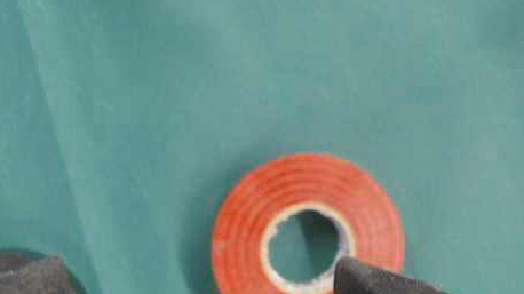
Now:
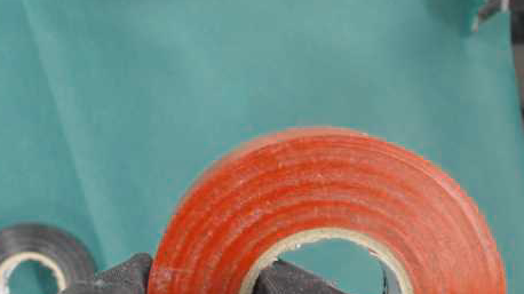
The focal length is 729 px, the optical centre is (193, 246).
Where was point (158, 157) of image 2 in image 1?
[177, 169]
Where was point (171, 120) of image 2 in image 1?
[196, 121]
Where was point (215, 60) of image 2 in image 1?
[258, 43]
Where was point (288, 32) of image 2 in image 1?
[357, 11]
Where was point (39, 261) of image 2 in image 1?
out of view
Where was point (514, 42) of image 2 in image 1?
out of view
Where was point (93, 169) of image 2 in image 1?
[91, 181]
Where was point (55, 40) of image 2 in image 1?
[47, 7]
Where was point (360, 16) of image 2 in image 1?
out of view
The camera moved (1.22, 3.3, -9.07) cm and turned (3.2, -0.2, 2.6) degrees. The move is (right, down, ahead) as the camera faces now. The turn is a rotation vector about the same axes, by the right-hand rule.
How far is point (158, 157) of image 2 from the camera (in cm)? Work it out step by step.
Same point in image 1: (177, 169)
Lens distortion: small
Without the rotation = (177, 169) rotated by (-3.2, 0.2, -2.6) degrees = (177, 211)
Disparity in y = 211 - 157 = 54 px
Pixels from centre = 211 - 246 = -35 px
Depth = (focal length * move down - pixels from centre * move ahead) / disparity = (729 * 3.3 - (-35) * (-9.07)) / 54 = (2405.7 - 317.45) / 54 = 2088.25 / 54 = 38.7 cm
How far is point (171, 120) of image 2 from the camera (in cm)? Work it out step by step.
Same point in image 1: (196, 121)
Lens distortion: small
Without the rotation = (196, 121) rotated by (-3.2, 0.2, -2.6) degrees = (194, 162)
Disparity in y = 162 - 120 = 42 px
Pixels from centre = 162 - 246 = -84 px
Depth = (focal length * move down - pixels from centre * move ahead) / disparity = (729 * 3.3 - (-84) * (-9.07)) / 42 = (2405.7 - 761.88) / 42 = 1643.82 / 42 = 39.1 cm
